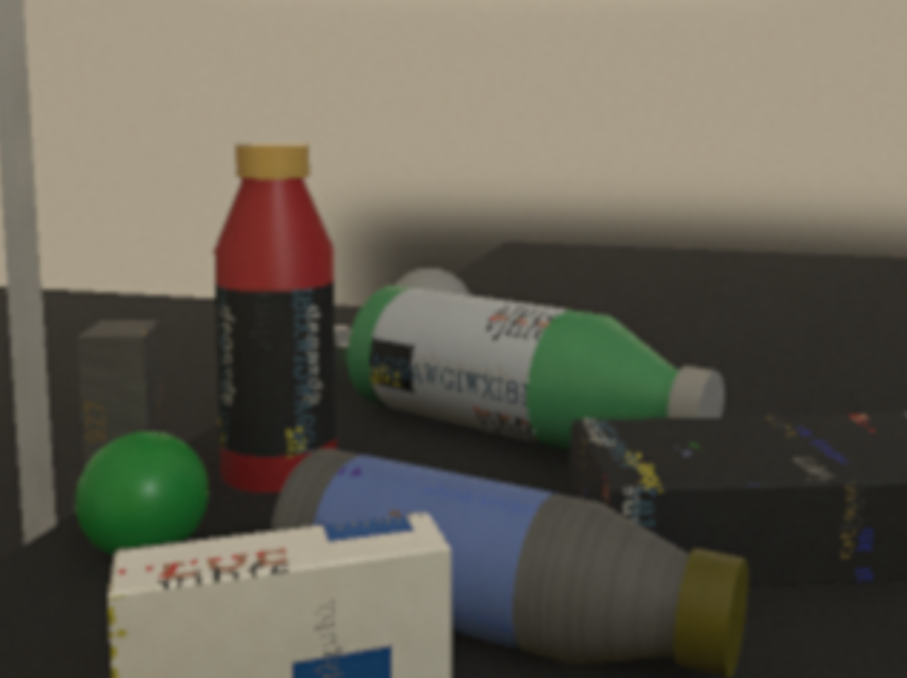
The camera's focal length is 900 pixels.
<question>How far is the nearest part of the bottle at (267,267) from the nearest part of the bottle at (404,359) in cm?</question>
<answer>4.5 cm.</answer>
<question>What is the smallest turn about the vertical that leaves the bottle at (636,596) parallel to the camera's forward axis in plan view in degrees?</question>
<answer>62°.</answer>
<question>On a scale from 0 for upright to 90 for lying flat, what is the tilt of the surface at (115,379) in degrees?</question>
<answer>0°.</answer>
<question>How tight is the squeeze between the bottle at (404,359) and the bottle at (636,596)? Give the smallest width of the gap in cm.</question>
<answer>10.2 cm.</answer>
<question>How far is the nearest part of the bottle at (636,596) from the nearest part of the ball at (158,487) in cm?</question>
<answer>4.2 cm.</answer>
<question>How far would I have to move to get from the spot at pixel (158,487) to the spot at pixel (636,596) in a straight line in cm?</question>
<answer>15.9 cm.</answer>
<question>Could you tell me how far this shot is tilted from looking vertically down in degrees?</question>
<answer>76°.</answer>
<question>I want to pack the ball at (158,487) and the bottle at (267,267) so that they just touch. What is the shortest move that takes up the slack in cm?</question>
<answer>3.7 cm.</answer>
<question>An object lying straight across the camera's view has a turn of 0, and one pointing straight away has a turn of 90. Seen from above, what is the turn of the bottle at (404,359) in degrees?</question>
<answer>37°.</answer>
